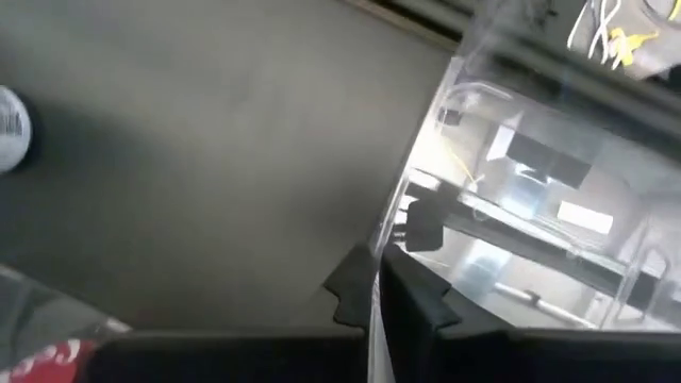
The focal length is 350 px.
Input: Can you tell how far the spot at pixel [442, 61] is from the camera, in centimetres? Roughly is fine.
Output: 21 centimetres.
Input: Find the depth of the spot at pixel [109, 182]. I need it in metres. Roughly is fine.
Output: 0.22 metres.
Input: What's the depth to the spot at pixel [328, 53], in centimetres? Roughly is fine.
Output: 21 centimetres.
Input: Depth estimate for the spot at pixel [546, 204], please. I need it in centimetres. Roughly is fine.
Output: 21 centimetres.
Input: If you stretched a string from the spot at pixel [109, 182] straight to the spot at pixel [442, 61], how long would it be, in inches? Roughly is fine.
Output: 9 inches.
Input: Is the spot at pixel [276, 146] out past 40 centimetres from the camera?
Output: No.
